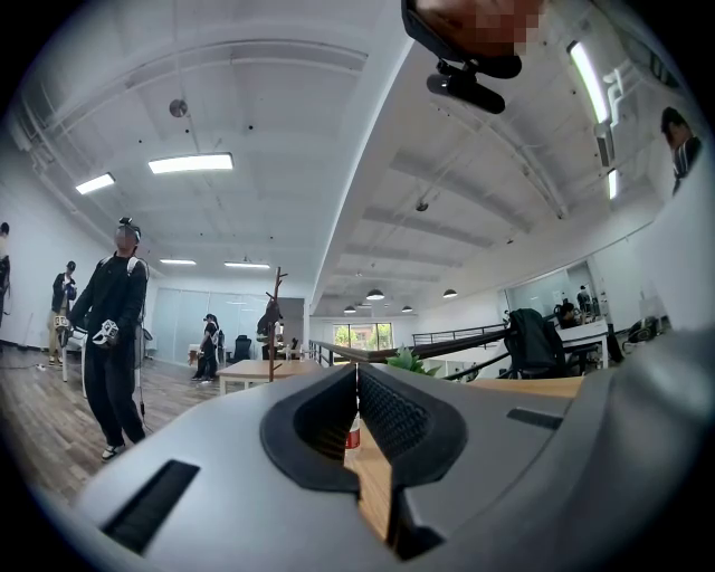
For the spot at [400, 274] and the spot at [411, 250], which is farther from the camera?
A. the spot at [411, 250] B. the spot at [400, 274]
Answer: B.
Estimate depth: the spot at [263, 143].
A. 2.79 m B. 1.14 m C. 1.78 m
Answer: C.
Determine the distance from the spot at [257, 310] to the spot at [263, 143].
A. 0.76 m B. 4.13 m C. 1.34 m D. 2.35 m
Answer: B.
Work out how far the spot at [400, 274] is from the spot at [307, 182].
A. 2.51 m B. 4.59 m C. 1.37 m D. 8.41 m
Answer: B.
